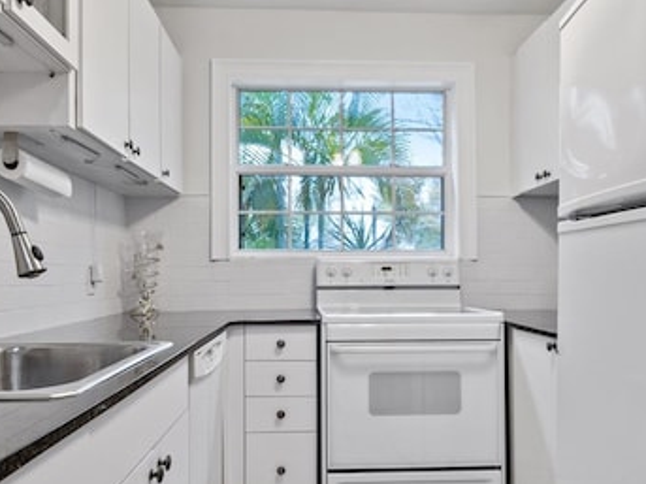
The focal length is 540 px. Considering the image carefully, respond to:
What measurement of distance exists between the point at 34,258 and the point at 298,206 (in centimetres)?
204

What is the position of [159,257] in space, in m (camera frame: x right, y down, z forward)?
(-0.87, 0.09, 2.90)

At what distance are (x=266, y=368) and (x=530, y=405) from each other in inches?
43.6

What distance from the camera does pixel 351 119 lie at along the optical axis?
316cm

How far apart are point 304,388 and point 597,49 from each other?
1760 mm

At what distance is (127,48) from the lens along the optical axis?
6.54 feet

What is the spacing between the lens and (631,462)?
865 mm

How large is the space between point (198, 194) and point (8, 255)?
1.32 metres

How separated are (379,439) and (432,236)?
1.31 m

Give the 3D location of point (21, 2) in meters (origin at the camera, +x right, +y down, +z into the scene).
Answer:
(-0.67, -0.53, 1.26)

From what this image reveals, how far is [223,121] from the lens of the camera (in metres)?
2.99

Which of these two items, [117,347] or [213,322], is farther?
[213,322]

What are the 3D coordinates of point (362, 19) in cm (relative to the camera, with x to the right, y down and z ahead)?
(22, -121, 304)

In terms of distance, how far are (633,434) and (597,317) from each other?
217mm

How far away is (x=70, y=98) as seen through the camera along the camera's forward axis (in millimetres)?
1546

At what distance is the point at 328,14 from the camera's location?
9.94 ft

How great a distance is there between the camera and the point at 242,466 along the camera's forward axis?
2.30 meters

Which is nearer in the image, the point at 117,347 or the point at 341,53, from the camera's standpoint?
the point at 117,347

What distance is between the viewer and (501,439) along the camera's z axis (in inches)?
87.7

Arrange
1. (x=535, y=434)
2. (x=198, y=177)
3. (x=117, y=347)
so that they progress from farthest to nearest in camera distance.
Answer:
(x=198, y=177), (x=535, y=434), (x=117, y=347)

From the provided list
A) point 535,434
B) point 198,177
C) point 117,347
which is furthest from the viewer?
point 198,177

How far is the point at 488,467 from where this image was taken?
7.26ft

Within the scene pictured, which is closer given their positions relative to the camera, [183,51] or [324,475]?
[324,475]
